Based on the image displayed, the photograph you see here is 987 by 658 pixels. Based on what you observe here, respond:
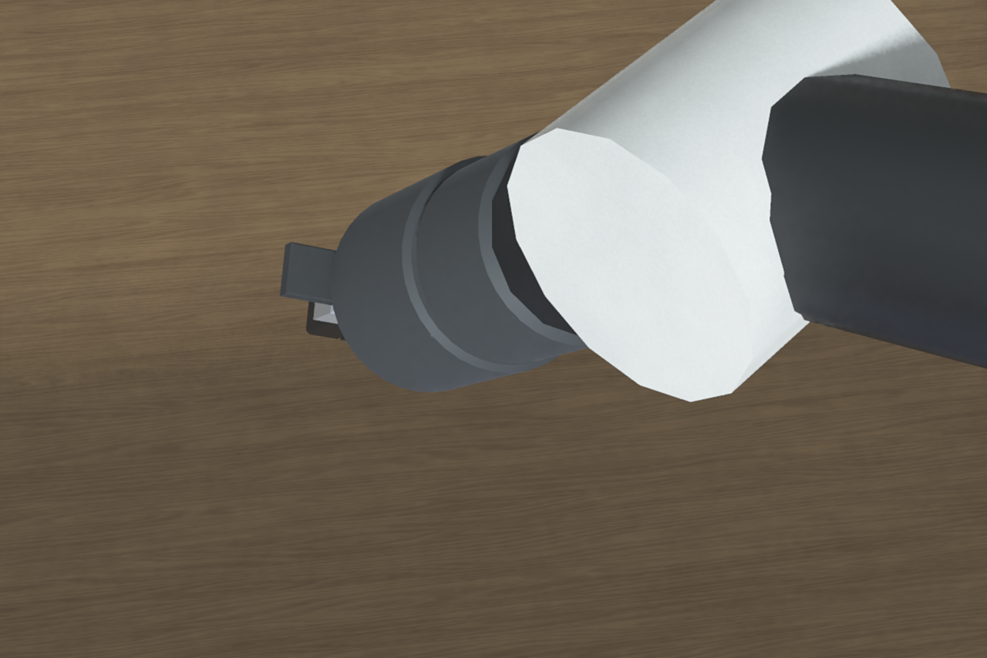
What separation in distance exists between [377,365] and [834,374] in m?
1.459

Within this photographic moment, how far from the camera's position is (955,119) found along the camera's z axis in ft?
1.216

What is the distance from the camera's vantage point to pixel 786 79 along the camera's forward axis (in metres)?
0.402

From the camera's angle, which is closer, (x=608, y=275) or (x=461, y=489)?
(x=608, y=275)

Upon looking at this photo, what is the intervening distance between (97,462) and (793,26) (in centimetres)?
155.1

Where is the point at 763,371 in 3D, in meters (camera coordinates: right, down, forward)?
(0.282, 0.045, 1.967)

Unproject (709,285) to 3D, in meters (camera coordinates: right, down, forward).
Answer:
(0.045, -0.009, 0.394)

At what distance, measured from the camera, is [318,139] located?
7.132 feet

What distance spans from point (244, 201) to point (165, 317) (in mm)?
184

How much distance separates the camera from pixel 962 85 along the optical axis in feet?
7.373

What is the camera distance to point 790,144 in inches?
15.34

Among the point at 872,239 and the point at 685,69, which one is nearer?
the point at 872,239

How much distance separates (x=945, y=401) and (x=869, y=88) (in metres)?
1.607

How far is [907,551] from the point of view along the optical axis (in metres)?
1.828

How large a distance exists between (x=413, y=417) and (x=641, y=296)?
1.514 m

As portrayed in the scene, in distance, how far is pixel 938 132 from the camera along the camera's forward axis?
369 millimetres

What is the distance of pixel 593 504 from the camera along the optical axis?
1.858 metres

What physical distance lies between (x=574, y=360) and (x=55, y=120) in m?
0.687

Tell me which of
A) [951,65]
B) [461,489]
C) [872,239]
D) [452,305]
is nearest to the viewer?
[872,239]

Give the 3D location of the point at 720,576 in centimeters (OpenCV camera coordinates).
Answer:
(21.7, 23.7, 180.7)

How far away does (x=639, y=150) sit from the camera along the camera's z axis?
1.273 feet

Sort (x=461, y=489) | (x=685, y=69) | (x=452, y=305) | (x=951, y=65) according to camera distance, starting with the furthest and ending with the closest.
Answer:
(x=951, y=65) → (x=461, y=489) → (x=452, y=305) → (x=685, y=69)

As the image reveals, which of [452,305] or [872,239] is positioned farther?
[452,305]
